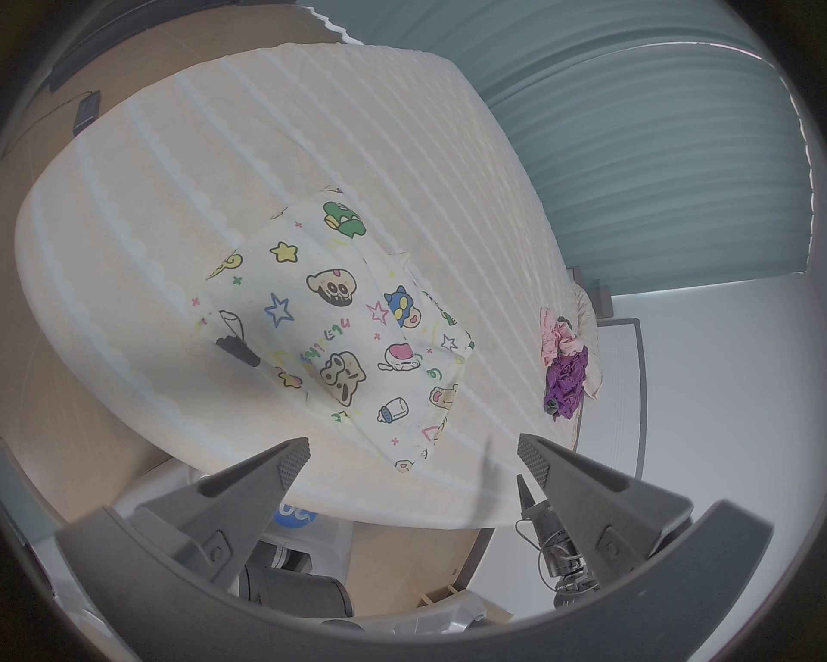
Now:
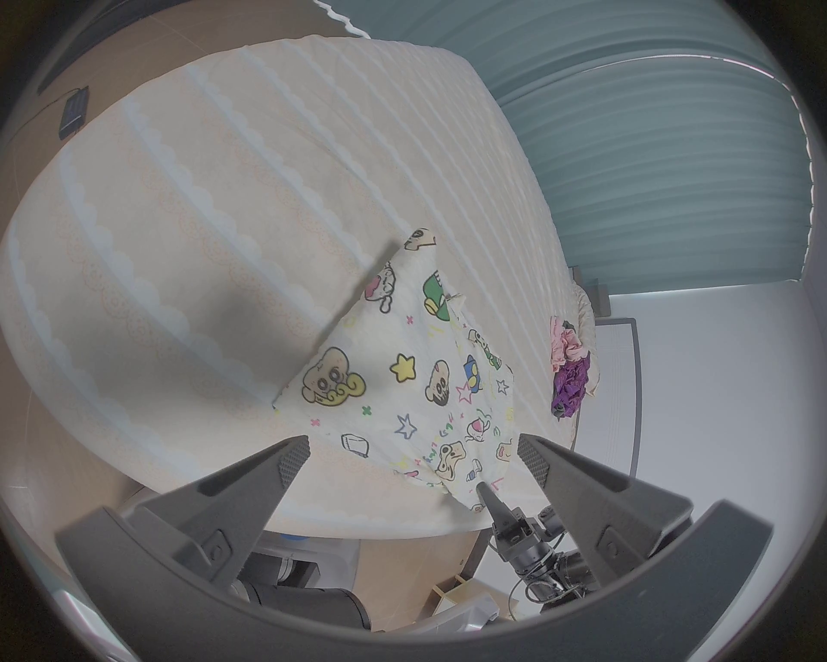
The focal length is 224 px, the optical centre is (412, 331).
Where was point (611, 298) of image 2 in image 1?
[614, 298]
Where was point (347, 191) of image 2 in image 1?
[295, 162]
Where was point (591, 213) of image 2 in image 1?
[588, 210]
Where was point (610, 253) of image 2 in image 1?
[609, 251]
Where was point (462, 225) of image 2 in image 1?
[421, 199]
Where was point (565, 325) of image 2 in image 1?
[559, 319]
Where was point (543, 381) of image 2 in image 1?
[531, 373]
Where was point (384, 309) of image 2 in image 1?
moved
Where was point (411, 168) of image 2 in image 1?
[365, 146]
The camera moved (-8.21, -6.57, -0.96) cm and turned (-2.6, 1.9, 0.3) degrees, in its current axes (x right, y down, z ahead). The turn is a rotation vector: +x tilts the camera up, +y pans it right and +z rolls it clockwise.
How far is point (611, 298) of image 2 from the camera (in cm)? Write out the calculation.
In image 1: (614, 298)
Lens distortion: too large to triangulate
Depth by eye ≈ 158.3 cm
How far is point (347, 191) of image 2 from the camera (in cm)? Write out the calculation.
In image 1: (295, 162)
Lens distortion: too large to triangulate
Depth by eye ≈ 20.6 cm
